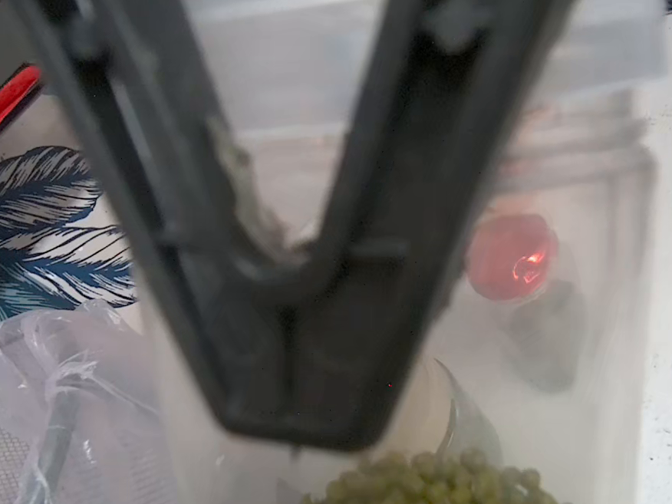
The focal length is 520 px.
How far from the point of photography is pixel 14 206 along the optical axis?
0.58m

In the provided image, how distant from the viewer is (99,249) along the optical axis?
0.63 metres

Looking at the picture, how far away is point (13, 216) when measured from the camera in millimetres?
581

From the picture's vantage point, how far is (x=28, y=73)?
0.44m

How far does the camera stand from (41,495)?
0.19m

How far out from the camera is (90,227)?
24.70 inches

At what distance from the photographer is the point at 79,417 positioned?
8.58 inches

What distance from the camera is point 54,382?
0.23 m
